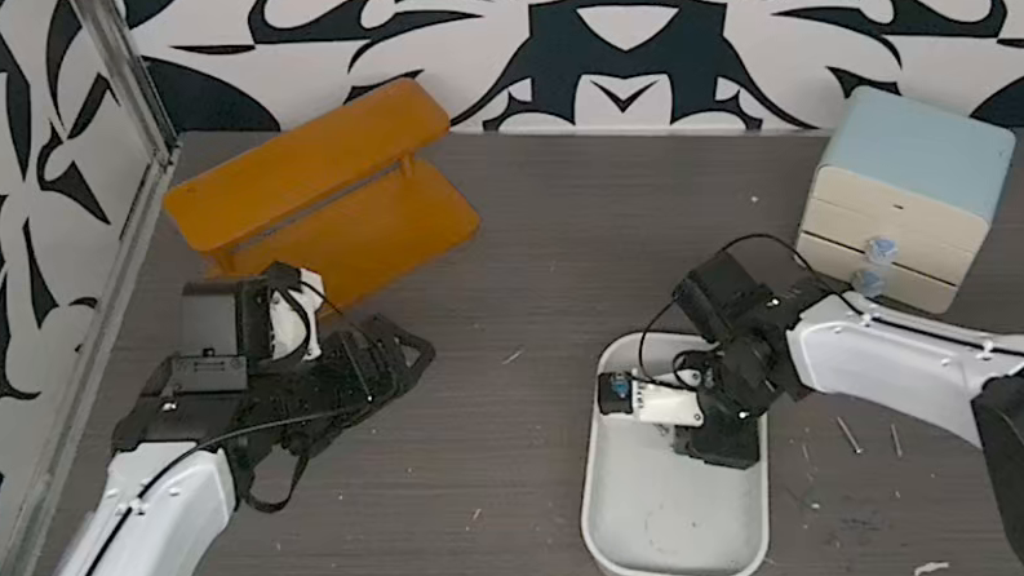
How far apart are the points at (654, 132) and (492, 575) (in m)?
0.590
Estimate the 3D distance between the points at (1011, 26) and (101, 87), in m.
1.066
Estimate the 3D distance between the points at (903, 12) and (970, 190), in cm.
27.0
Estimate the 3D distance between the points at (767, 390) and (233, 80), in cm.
76.4
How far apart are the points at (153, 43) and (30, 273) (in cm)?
30.7
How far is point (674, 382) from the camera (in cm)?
84.8
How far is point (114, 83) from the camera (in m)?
1.161
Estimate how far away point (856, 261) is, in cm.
102.4
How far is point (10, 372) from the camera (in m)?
0.954
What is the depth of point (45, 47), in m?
1.017
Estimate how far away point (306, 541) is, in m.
0.898
